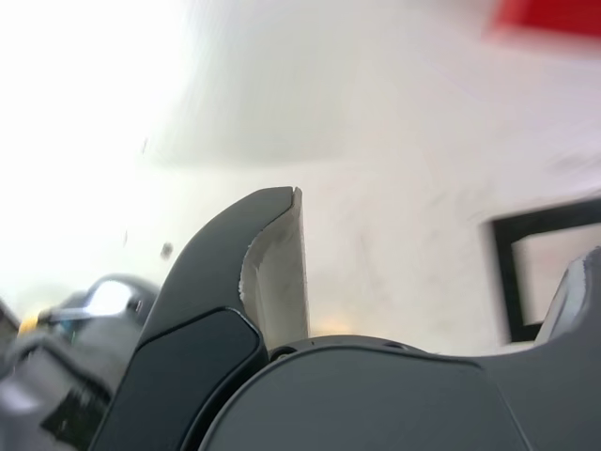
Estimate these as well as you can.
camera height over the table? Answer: The camera is at 0.223 metres.
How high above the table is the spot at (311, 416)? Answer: It's 0.190 metres up.
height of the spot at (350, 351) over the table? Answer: Its height is 0.178 metres.
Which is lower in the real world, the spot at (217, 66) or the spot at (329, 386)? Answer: The spot at (217, 66) is lower.
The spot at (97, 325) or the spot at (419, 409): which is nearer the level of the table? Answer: The spot at (97, 325) is lower.
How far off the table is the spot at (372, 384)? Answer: Its height is 0.184 metres.
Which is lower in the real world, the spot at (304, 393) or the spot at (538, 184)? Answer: The spot at (538, 184) is lower.
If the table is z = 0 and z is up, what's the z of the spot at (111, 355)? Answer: It's 0.053 metres up.
